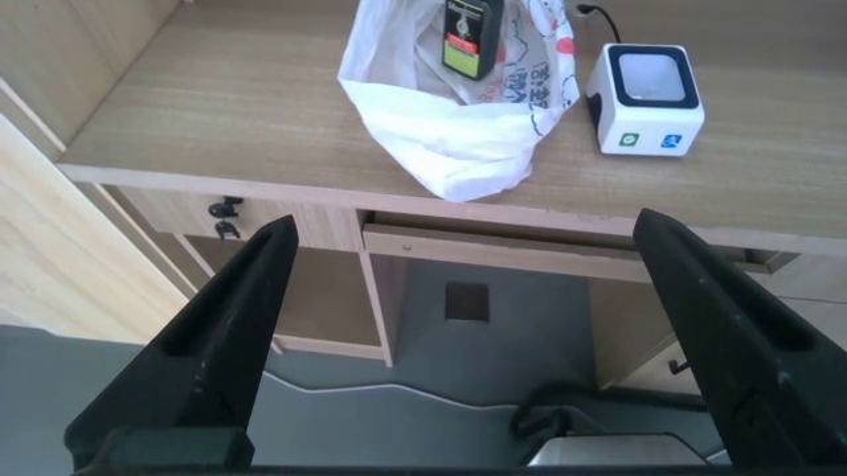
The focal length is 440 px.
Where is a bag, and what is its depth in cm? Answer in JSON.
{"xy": [457, 126], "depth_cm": 40.5}
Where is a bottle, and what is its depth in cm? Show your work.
Pixel: (471, 31)
Endpoints: (443, 37), (498, 41)
Apparent span = √((498 − 443)² + (41 − 37)²) = 55 px
Actual span ≈ 6.7 cm
Distance = focal length × actual span / apparent span = 440 × 6.7 / 55 = 53.6 cm
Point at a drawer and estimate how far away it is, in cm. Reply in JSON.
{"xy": [175, 210], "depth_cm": 54.0}
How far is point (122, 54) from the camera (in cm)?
54.4
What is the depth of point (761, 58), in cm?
59.0
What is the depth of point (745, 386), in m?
0.083
